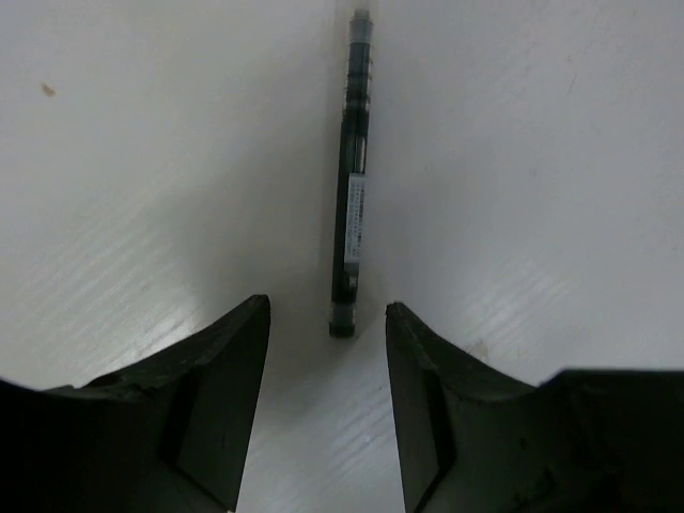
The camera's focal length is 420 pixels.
Of the dark pen at pixel (351, 182) and the surface at (394, 398), the camera is farther from the dark pen at pixel (351, 182).
The camera is separated from the surface at (59, 246) by 0.141 m.
distance from the dark pen at pixel (351, 182) to the surface at (59, 246) is roughly 0.102 m
The scene depth at the surface at (136, 141) is 0.141 m.
The depth of the surface at (309, 359) is 0.159 m.
The estimated depth of the surface at (25, 322) from the camera is 0.142 m.
The estimated depth of the surface at (402, 260) from the camera is 0.160 m.
The surface at (425, 255) has a depth from the camera of 0.161 m.
